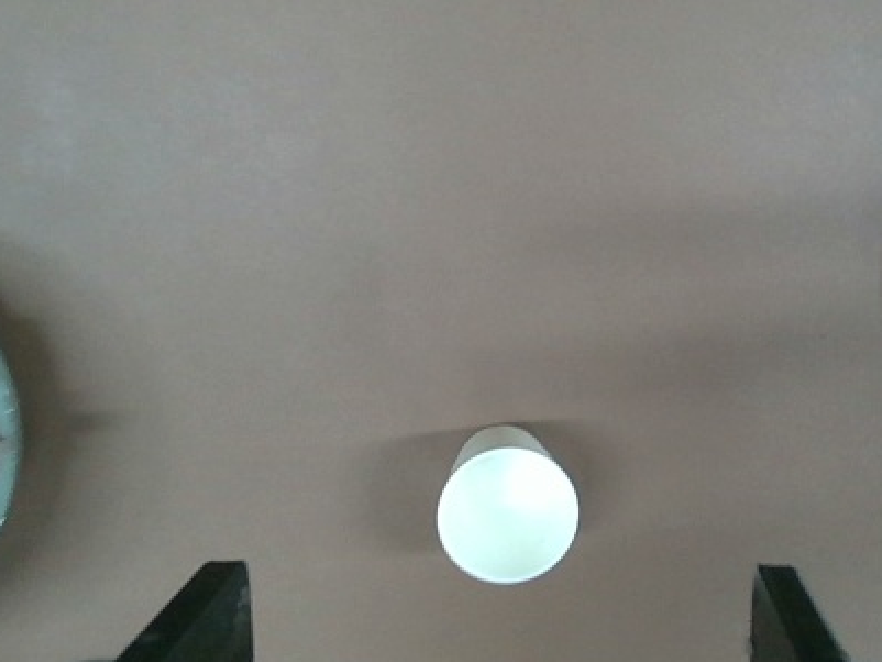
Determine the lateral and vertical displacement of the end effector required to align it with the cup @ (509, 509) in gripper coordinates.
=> Left 1.5 centimetres, down 8.2 centimetres
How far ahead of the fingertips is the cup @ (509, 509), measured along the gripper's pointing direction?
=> Roughly 28.8 centimetres
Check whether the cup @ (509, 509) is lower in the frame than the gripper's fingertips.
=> No
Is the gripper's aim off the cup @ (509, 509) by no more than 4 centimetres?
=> No
